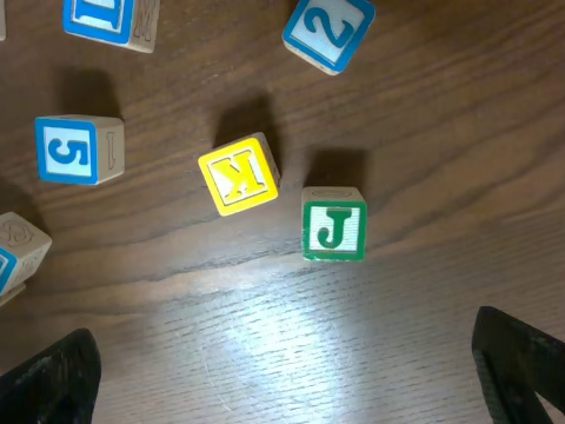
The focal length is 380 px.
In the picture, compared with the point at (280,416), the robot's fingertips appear higher.
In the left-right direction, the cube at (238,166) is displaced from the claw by 0.6 inches left.
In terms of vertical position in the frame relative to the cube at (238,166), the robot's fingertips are further down.
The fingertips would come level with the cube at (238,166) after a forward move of 3.8 inches.
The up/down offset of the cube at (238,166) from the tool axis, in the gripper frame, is 0.6 inches up.
